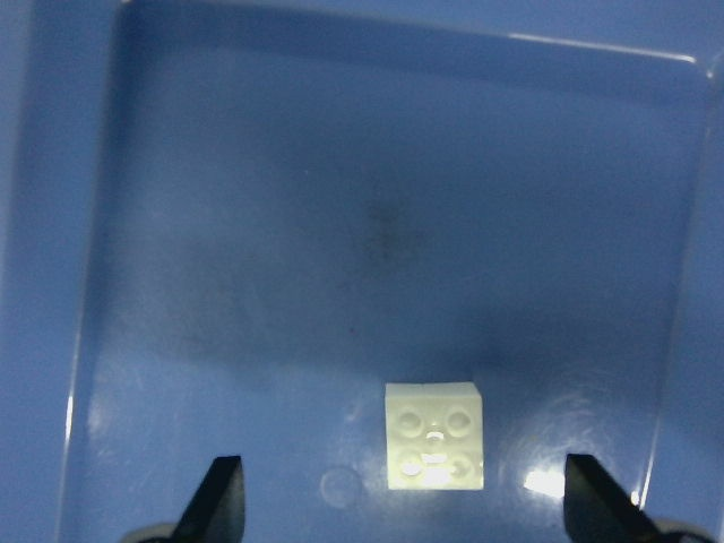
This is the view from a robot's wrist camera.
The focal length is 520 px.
How far is the point at (x=403, y=117) from where the picture was taken in centimeters? Return JSON.
=> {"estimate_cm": 18.8}
The point at (x=622, y=391) — depth in centimeters? Return JSON.
=> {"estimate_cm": 18.7}
For this image, determine the depth of the point at (x=164, y=160). Measure in centimeters. Return JSON.
=> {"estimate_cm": 19.5}
how far is it the point at (x=164, y=160) to the point at (x=248, y=117)
Measure in centimeters. Return JSON.
=> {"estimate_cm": 3.5}
